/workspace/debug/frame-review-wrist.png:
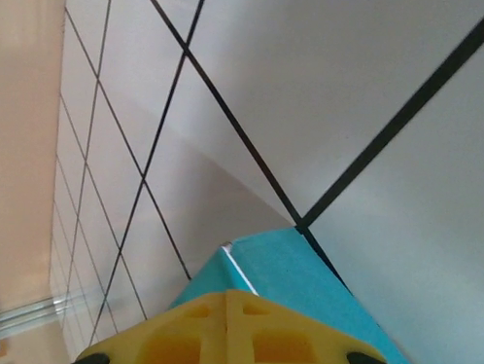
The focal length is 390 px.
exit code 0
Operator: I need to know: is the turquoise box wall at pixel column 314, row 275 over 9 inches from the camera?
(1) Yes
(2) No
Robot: (2)
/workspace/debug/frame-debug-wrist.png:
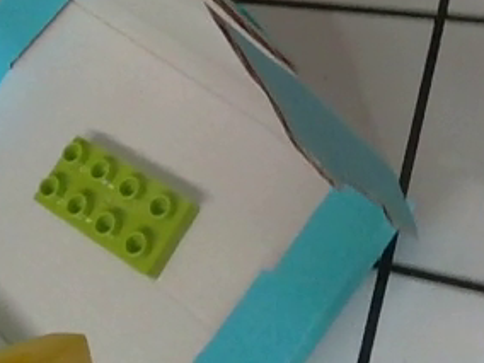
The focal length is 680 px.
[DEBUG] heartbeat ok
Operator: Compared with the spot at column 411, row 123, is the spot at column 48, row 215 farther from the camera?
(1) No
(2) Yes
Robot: (2)
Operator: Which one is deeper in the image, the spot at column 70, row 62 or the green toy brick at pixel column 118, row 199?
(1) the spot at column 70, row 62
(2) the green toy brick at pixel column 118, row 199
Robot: (1)
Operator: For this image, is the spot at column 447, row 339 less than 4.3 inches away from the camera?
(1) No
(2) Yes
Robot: (1)
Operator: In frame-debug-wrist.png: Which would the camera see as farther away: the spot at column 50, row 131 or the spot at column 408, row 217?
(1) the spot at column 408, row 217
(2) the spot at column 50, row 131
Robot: (2)
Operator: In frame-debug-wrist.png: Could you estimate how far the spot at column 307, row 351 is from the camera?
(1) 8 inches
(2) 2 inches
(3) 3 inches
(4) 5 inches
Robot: (1)
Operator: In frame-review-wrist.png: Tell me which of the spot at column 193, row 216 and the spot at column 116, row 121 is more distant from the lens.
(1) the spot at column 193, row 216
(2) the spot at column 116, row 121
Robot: (2)
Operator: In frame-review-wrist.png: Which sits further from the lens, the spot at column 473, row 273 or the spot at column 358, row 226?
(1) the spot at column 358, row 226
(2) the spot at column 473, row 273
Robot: (1)
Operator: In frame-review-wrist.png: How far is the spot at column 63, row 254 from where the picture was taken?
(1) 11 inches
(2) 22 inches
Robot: (2)
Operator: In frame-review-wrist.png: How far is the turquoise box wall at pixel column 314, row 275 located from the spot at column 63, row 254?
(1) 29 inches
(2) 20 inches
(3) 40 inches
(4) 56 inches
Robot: (2)
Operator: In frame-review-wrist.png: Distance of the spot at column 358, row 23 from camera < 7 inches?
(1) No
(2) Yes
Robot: (2)
